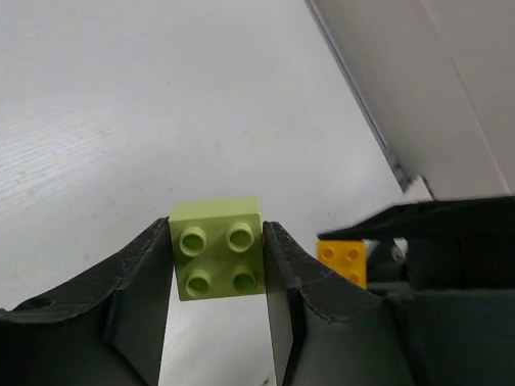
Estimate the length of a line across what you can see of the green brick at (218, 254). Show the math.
Physical size ≈ 3.4 cm
Endpoints: (213, 201), (222, 296)
Size in the image = √((222 − 213)² + (296 − 201)²) = 95 px
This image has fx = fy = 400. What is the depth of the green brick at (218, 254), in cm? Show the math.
Depth = focal length × physical size ÷ size in the image = 400 × 3.4 ÷ 95 = 14.3 cm
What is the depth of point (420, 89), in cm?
72.6
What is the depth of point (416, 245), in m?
0.293
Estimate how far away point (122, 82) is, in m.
0.429
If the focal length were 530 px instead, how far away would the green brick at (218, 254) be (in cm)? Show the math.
Depth = focal length × physical size ÷ size in the image = 530 × 3.4 ÷ 95 = 19.0 cm
